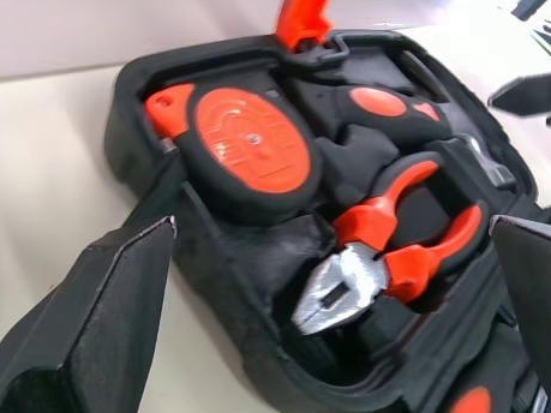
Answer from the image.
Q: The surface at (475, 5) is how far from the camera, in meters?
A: ~0.608 meters
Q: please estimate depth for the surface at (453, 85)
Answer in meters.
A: ~0.309 meters
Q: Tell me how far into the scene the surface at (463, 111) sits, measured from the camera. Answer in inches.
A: ~12.0 inches
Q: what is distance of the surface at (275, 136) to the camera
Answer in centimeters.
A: ~17.2 centimeters
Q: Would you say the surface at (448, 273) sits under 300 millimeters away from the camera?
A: yes
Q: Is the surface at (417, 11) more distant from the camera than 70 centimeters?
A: no
